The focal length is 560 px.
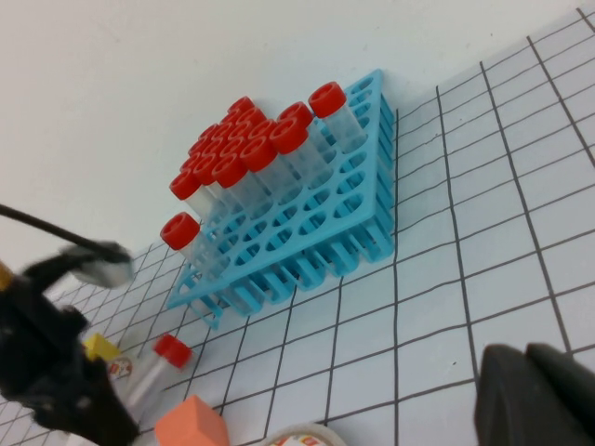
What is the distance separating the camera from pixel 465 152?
44.0 centimetres

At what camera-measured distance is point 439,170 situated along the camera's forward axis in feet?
1.455

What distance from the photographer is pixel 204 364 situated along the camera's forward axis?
0.450 meters

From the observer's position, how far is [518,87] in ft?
1.515

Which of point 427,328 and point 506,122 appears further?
point 506,122

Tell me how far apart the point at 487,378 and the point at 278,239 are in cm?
32.9

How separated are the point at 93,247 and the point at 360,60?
0.320 m

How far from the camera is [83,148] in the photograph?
681 millimetres

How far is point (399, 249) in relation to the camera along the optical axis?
1.320ft

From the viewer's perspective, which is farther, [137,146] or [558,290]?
[137,146]

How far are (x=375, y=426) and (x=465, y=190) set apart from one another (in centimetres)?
18.6

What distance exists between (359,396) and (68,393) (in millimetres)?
182

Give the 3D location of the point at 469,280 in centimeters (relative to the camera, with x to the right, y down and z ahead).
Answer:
(10.8, 3.0, 34.1)

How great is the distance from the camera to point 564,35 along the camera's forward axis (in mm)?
476

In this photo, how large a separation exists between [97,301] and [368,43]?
0.455 metres

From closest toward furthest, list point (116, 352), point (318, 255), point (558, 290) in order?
point (558, 290) → point (318, 255) → point (116, 352)

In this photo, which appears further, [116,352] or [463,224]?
[116,352]

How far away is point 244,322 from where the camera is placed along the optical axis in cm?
45.7

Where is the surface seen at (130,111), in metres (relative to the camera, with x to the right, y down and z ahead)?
(-0.181, -0.136, 0.640)

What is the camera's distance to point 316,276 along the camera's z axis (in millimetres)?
426

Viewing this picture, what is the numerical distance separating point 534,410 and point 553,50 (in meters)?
0.462

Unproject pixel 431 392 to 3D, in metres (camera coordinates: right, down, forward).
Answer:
(0.075, 0.086, 0.299)

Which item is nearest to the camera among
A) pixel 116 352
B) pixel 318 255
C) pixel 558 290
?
pixel 558 290
